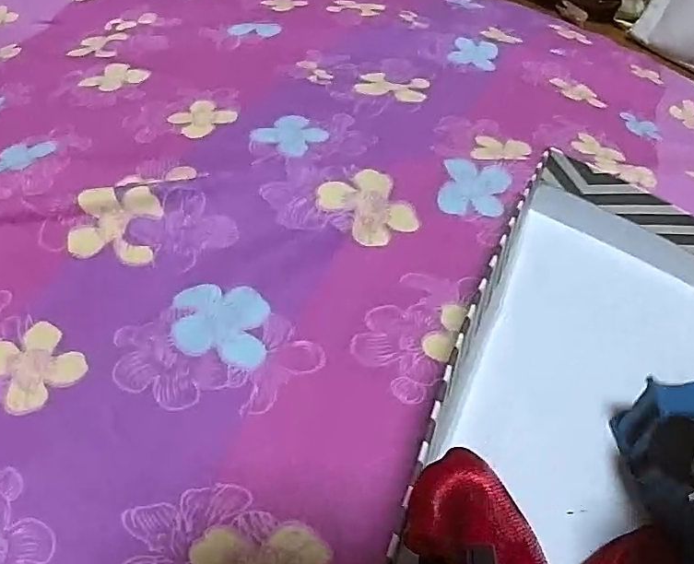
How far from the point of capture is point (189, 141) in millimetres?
281

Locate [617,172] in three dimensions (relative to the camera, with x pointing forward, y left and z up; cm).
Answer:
(30.2, -15.3, 7.0)

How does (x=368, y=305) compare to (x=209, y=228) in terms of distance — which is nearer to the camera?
(x=368, y=305)

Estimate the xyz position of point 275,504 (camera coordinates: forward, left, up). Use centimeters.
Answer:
(15.6, 2.3, -6.3)

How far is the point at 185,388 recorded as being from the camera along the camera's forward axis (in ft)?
0.594

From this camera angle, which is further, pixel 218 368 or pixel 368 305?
pixel 368 305

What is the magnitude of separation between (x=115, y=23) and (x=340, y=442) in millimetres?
389

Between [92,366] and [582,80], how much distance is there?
41.2 cm

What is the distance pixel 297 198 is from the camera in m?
0.249

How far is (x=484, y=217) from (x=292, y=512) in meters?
0.163

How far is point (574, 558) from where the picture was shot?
148mm

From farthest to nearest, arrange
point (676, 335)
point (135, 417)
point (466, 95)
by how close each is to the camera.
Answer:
1. point (466, 95)
2. point (676, 335)
3. point (135, 417)

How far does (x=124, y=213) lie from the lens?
0.237 meters

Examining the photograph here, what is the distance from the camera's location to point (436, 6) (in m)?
0.488

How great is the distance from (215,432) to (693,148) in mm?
395

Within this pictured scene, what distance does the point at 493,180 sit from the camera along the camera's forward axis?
0.275m

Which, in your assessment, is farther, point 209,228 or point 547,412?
point 209,228

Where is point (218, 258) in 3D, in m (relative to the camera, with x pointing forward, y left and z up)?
(0.223, 0.051, 0.011)

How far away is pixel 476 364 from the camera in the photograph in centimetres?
19.5

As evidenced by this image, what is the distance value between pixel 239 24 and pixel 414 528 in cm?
39.1

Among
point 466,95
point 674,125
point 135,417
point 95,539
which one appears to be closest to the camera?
point 95,539

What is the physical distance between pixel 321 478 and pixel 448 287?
97mm

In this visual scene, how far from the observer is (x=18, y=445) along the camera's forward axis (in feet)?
0.524
